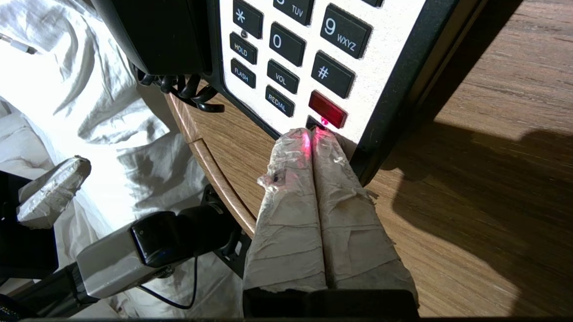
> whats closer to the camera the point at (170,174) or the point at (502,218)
point at (502,218)
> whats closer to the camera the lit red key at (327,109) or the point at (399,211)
lit red key at (327,109)
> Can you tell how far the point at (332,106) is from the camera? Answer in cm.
10.2
